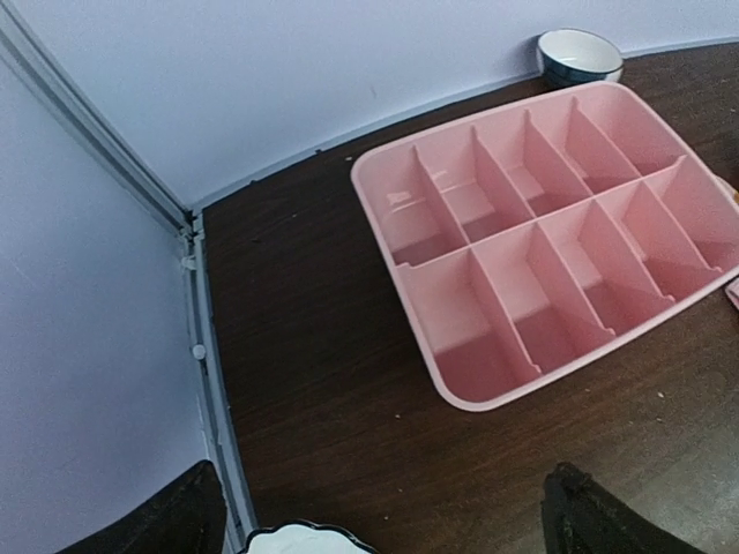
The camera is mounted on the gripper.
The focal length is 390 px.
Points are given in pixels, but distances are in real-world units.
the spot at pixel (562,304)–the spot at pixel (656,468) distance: 16.5 centimeters
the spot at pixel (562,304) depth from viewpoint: 29.7 centimeters
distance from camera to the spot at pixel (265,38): 34.8 centimeters
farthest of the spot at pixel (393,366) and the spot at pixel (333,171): The spot at pixel (333,171)
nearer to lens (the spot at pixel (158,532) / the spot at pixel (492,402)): The spot at pixel (158,532)
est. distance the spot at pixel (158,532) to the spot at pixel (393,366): 27.8 centimeters
